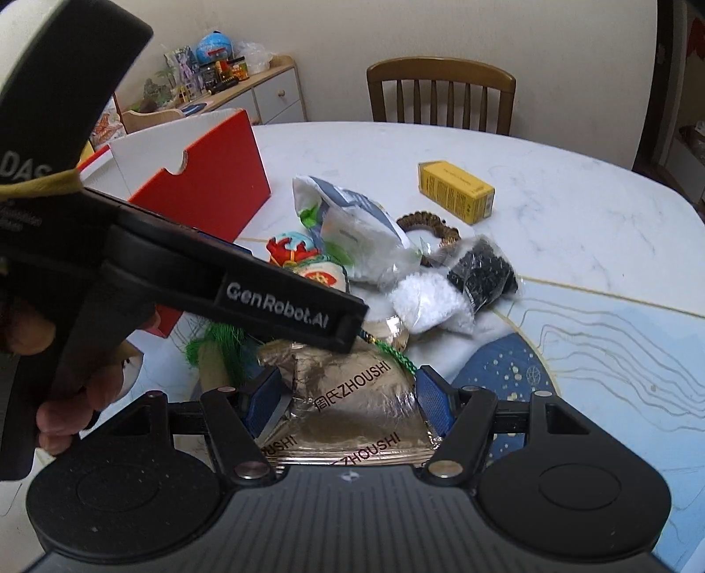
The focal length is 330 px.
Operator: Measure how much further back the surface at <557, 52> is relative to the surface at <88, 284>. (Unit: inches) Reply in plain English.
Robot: Seen from the camera, the surface at <557, 52> lies further off than the surface at <88, 284> by about 23.2 inches.
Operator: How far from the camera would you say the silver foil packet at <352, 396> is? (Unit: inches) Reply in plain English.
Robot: The z-distance from the camera to the silver foil packet at <352, 396> is 5.0 inches.
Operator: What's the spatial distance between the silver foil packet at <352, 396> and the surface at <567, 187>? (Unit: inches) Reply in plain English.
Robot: Straight-line distance, the silver foil packet at <352, 396> to the surface at <567, 187>: 14.1 inches.
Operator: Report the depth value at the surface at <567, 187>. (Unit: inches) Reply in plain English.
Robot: The camera sees the surface at <567, 187> at a depth of 12.4 inches.
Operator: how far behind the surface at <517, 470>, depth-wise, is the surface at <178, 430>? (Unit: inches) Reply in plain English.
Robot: The depth of the surface at <178, 430> minus the depth of the surface at <517, 470> comes out to 1.0 inches.
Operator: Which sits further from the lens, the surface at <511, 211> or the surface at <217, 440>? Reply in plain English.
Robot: Measured from the camera, the farther of the surface at <217, 440> and the surface at <511, 211> is the surface at <511, 211>.
